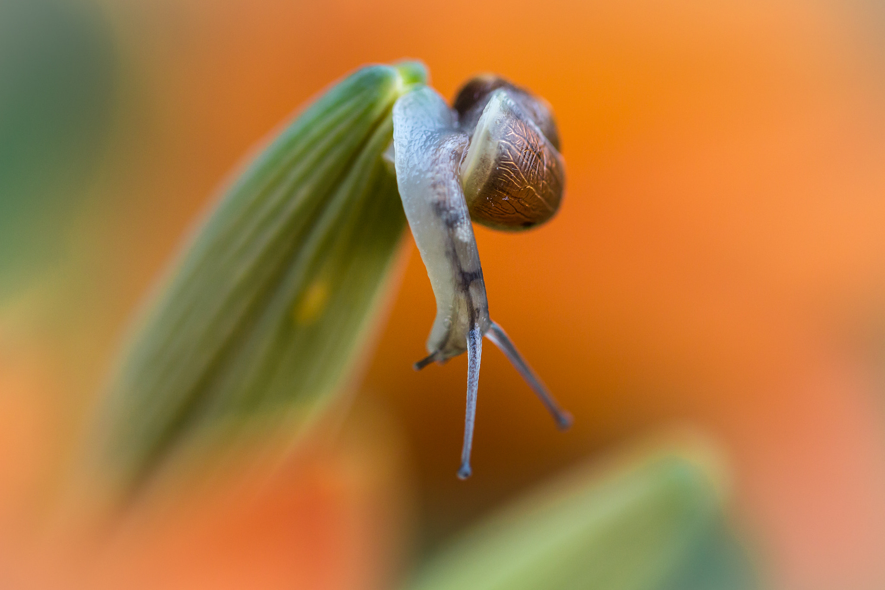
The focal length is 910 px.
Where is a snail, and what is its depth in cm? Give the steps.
Position in the image: (481, 188)
Edges: (470, 471), (473, 79)
Span in pixels = sqrt((473 - 470)^2 + (471 - 79)^2) = 392 px
Physical span ≈ 2.3 cm
Distance from the camera = focal length * physical span / span in pixels = 910 * 2.3 / 392 = 5.3 cm
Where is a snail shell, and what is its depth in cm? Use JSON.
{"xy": [509, 155], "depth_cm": 5.1}
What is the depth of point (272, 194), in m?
0.063
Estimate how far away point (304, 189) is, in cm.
6.2
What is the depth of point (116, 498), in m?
0.078
